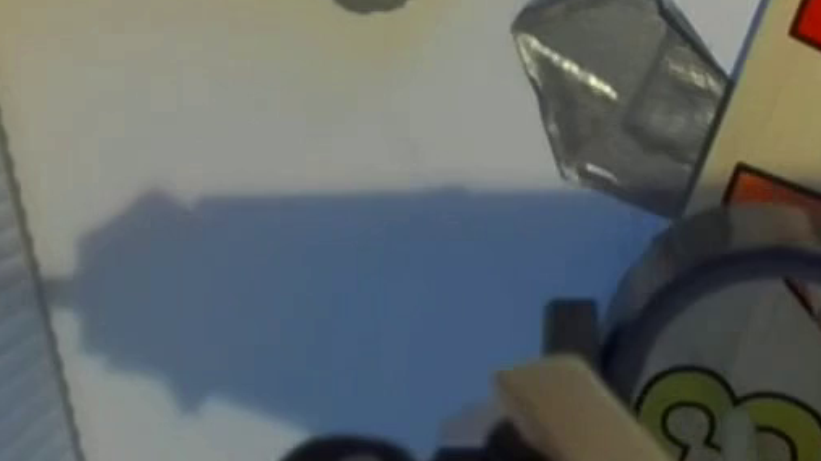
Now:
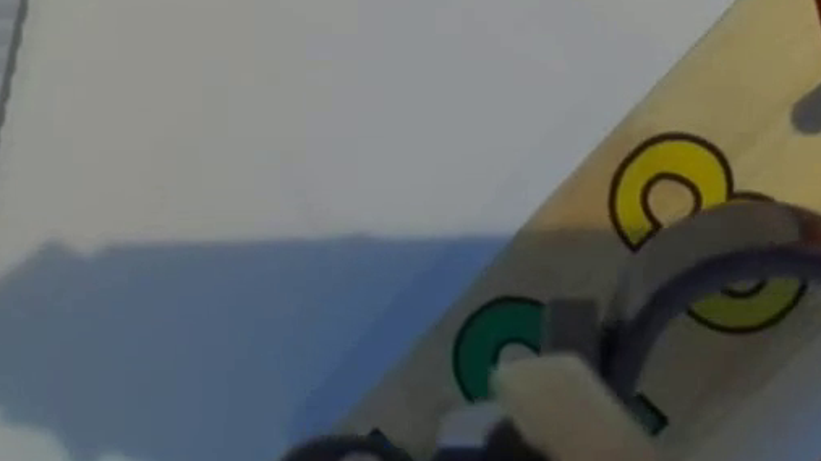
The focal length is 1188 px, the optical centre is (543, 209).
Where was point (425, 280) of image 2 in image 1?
out of view
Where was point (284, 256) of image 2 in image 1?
out of view
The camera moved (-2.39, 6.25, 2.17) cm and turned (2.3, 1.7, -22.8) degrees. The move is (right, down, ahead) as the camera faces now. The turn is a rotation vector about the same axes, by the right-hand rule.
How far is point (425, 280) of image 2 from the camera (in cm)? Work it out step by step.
Same point in image 1: out of view, so can't triangulate
Depth ≈ 24.3 cm
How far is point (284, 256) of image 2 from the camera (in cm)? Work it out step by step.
Same point in image 1: out of view, so can't triangulate
Depth ≈ 25.0 cm
